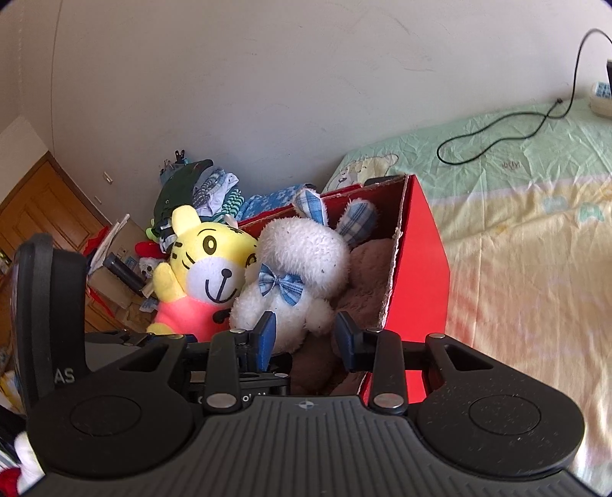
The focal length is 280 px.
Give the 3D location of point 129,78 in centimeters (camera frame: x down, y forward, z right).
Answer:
(-59.9, 73.2, -63.3)

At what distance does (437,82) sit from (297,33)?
0.995 feet

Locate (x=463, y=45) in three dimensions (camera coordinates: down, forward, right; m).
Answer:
(-0.367, 0.363, 0.282)

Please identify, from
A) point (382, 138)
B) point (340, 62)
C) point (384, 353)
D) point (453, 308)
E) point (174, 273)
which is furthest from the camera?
point (382, 138)

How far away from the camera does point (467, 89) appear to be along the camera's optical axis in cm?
42.6

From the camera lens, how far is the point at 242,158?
0.845 m

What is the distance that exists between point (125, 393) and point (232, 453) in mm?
32

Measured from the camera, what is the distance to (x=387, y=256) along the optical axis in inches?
8.29

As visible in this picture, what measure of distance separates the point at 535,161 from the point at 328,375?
384 mm

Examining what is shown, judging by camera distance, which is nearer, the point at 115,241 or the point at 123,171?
the point at 115,241

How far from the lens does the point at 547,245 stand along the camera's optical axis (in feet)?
0.712

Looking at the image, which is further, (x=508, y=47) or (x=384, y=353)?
(x=508, y=47)

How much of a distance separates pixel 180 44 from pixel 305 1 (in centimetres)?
38.7

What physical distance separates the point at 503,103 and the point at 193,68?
76.5cm

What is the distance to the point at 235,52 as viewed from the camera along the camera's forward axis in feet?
1.839

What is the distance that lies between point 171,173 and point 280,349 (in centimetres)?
98.5

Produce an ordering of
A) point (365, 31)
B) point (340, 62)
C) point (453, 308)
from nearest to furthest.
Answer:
1. point (453, 308)
2. point (365, 31)
3. point (340, 62)

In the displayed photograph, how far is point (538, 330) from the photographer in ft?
0.578

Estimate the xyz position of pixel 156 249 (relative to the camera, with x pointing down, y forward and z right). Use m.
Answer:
(0.006, 0.954, -0.559)

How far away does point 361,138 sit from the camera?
0.630 metres

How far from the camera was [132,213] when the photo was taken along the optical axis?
163.4 centimetres

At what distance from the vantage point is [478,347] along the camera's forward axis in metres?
0.205

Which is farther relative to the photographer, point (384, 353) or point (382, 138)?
point (382, 138)
